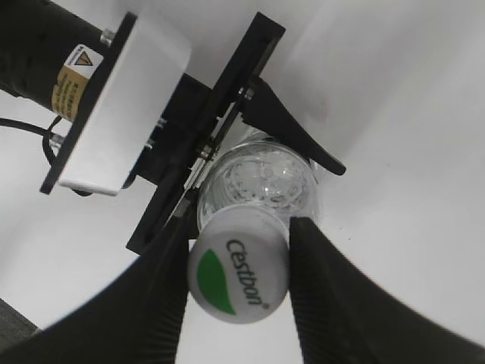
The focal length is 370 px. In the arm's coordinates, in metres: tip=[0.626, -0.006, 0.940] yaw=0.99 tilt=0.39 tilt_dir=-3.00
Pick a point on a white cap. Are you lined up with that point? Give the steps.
White cap: at (239, 274)
Going straight down, the gripper lands at: (240, 246)
Gap right in the picture: about 0.010 m
Gap up in the picture: about 0.010 m (as if seen from straight overhead; perspective puts the point's pixel below the landing spot)
Picture right, in the arm's axes = (cos(yaw), sin(yaw)) = (cos(0.99), sin(0.99)) = (0.549, 0.836)
Picture up, in the arm's axes = (-sin(yaw), cos(yaw)) = (-0.836, 0.549)
Move = gap right * picture right + gap up * picture up = 0.010 * (0.549, 0.836) + 0.010 * (-0.836, 0.549) = (-0.003, 0.014) m
Target = tip + move = (0.626, -0.006) + (-0.003, 0.014) = (0.623, 0.008) m
Distance to move = sqrt((-0.003)^2 + 0.014^2) = 0.014 m
Lined up (within 0.02 m)? 0.014 < 0.02, so yes
